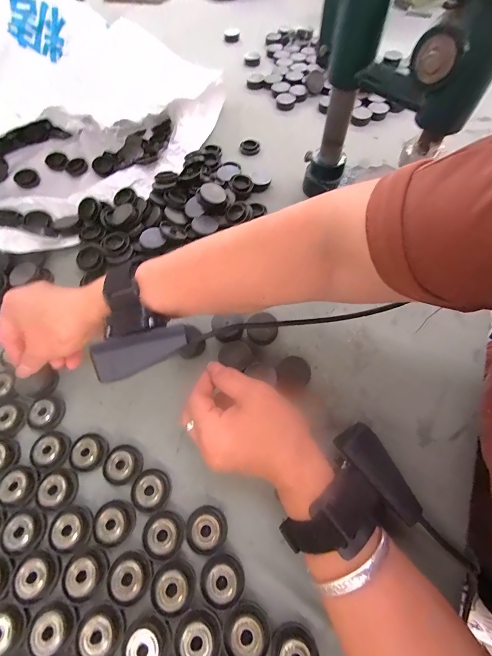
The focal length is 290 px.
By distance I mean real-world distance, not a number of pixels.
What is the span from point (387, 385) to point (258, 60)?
70.0 cm

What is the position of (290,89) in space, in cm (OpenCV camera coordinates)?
(8.0, -43.2, 51.6)

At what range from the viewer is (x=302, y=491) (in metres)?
0.197

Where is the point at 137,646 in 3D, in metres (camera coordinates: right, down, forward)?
(-0.073, 0.216, 0.194)

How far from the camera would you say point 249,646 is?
0.634 feet

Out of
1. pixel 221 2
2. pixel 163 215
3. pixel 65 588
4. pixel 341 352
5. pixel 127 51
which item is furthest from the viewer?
pixel 221 2

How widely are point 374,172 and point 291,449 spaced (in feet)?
1.197

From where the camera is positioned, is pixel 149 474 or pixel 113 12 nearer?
pixel 149 474

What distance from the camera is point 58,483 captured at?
24.0cm

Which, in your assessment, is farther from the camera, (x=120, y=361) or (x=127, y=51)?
(x=127, y=51)

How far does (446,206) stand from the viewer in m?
0.135

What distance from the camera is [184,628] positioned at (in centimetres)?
19.9

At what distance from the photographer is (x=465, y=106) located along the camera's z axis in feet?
0.800

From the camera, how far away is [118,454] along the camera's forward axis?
0.246m

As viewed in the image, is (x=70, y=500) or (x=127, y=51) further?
(x=127, y=51)

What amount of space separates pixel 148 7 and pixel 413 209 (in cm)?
104.9

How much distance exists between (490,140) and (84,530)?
0.357m

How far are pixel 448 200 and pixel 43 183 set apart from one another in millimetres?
504

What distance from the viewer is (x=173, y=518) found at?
0.232 meters

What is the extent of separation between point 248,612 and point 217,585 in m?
0.027

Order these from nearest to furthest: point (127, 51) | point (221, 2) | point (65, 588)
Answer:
point (65, 588) < point (127, 51) < point (221, 2)

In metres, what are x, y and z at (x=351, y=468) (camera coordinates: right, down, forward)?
(0.079, 0.105, 0.215)

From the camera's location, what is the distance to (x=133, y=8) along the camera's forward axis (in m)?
0.756
